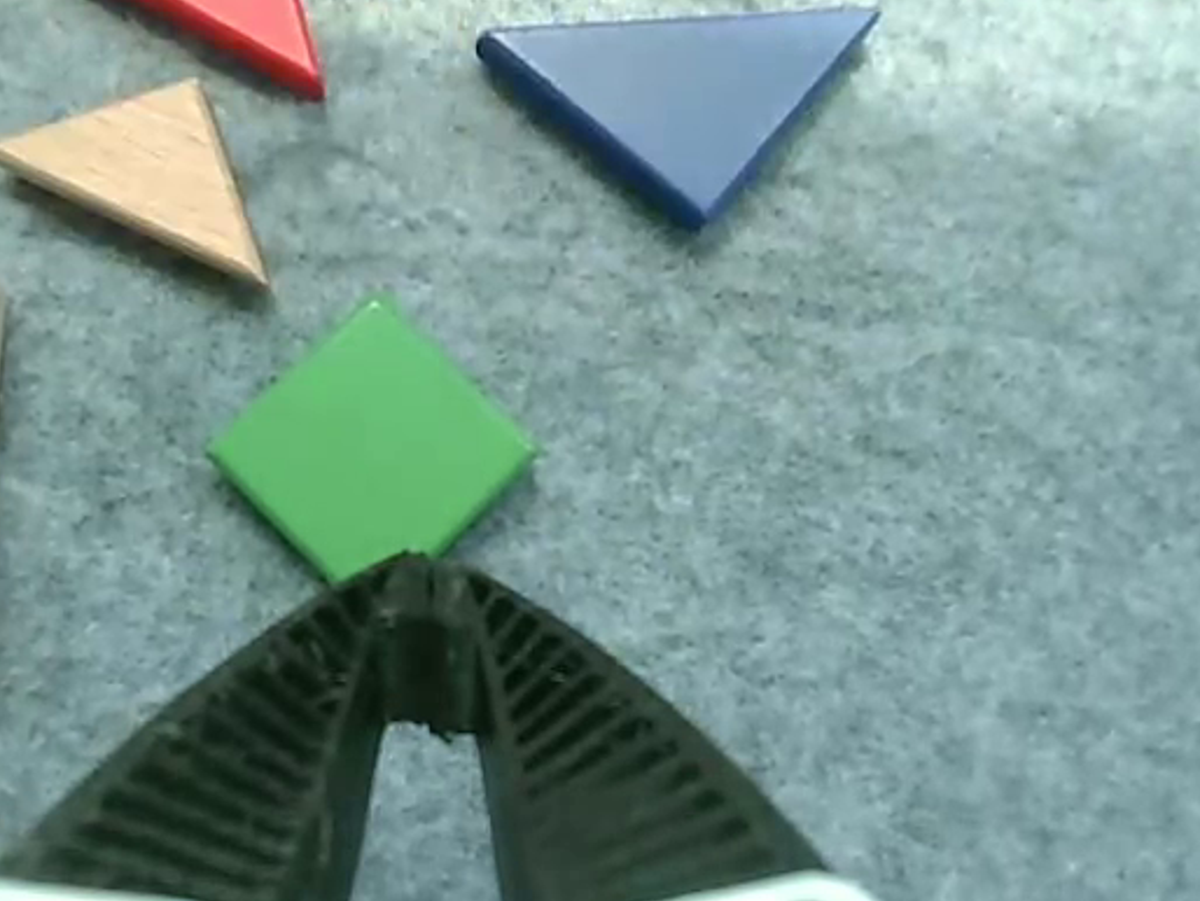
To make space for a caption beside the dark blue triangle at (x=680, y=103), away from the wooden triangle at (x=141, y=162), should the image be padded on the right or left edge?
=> right
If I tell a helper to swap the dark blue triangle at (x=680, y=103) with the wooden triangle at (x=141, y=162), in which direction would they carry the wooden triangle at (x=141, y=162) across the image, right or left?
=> right
